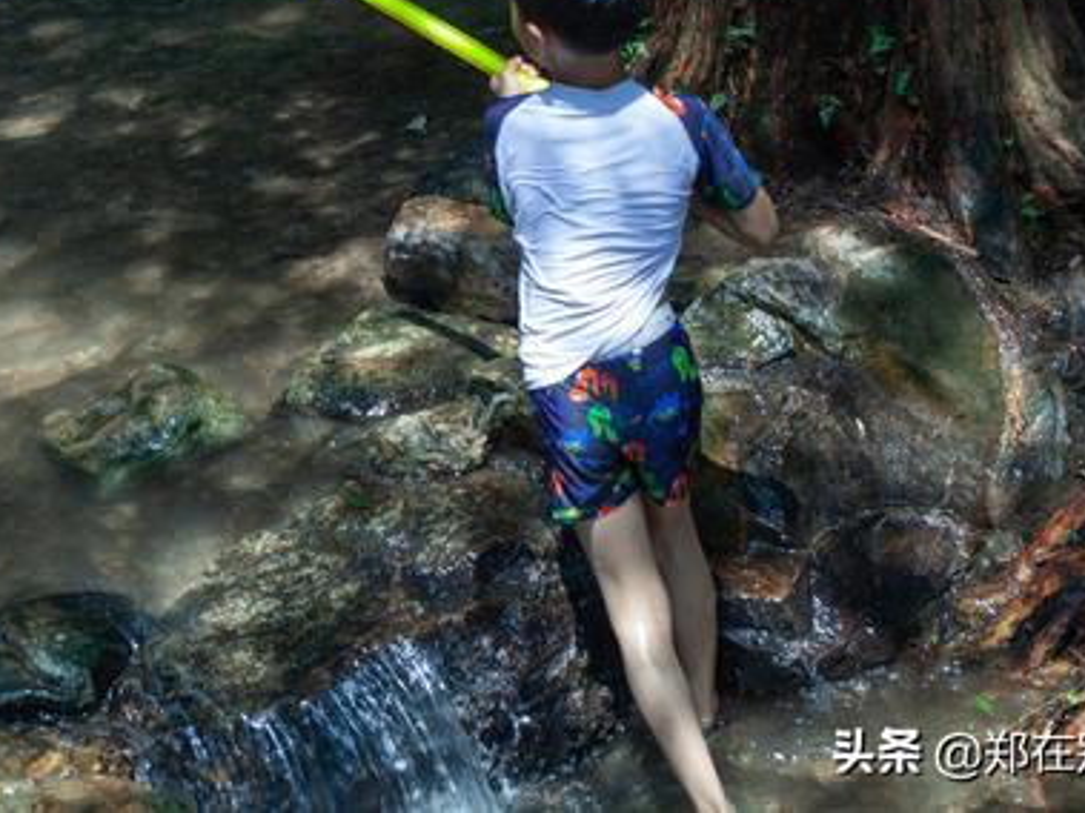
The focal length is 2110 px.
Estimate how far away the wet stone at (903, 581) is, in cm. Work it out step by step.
Edges: (947, 513), (872, 624)
Real span ≈ 28.3 cm
Span in pixels = √((947 - 872)² + (624 - 513)²) = 134 px
Distance = focal length · real span / span in pixels = 2110 · 28.3 / 134 = 445.6 cm
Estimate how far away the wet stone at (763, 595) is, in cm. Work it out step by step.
Edges: (717, 589), (809, 589)
Real span ≈ 18.8 cm
Span in pixels = 809 - 717 = 92 px
Distance = focal length · real span / span in pixels = 2110 · 18.8 / 92 = 431.2 cm
